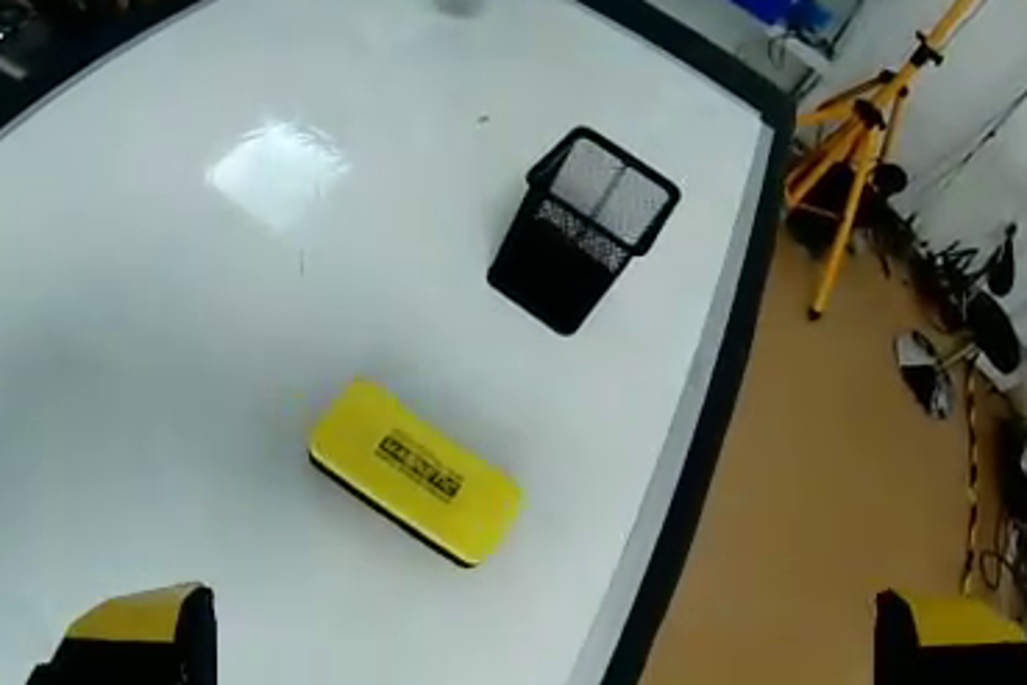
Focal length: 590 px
I'm curious how long the yellow eraser located at (x=385, y=455) is. 10.8 centimetres.
The yellow eraser located at (x=385, y=455) is how far from the camera? 28.2 centimetres.
